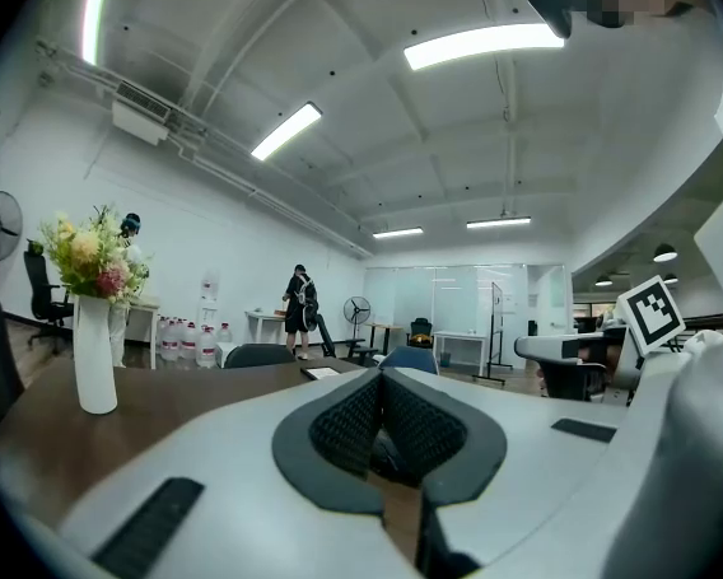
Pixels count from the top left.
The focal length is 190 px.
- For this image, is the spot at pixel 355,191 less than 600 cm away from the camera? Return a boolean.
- True
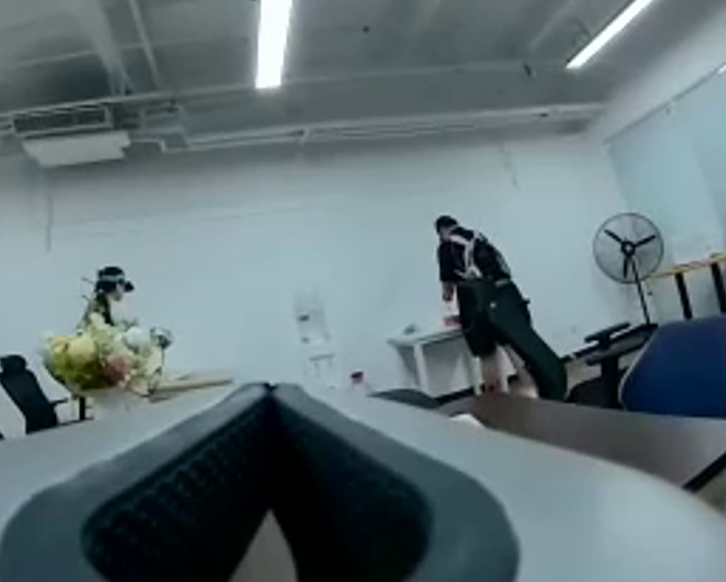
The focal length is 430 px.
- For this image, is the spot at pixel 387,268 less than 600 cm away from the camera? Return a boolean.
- True
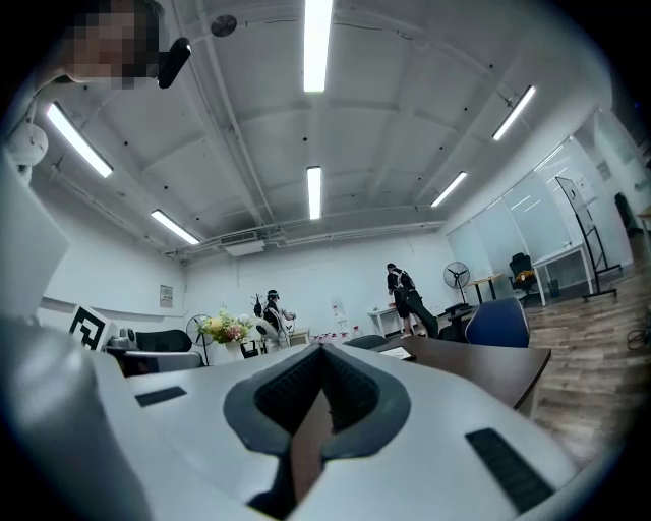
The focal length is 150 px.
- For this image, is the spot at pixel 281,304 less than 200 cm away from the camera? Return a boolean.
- False
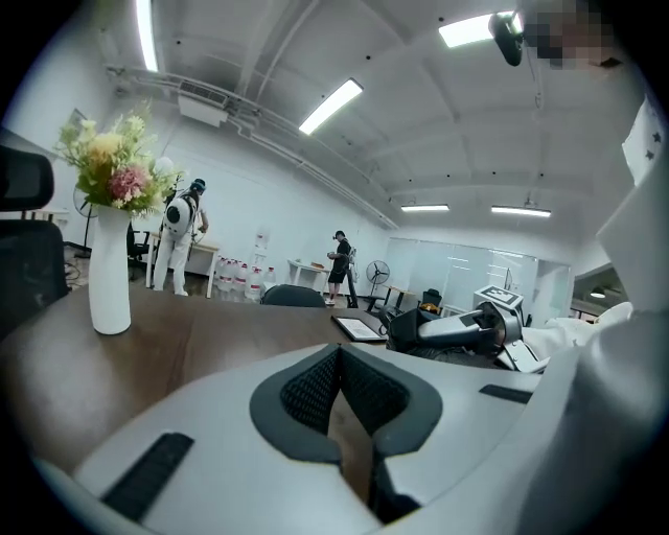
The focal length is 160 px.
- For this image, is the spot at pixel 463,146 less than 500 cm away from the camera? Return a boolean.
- True
